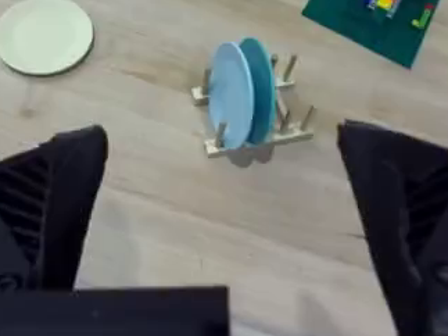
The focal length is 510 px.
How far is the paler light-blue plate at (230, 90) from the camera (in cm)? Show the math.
Real span ~ 11.0 cm
Edge pixels: (230, 43), (230, 149)
Span in pixels = 149 - 43 = 106 px
Depth = focal length * real span / span in pixels = 510 * 11.0 / 106 = 52.9 cm
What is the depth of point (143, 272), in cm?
49.9
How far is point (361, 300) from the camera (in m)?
0.512
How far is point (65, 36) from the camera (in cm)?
61.7
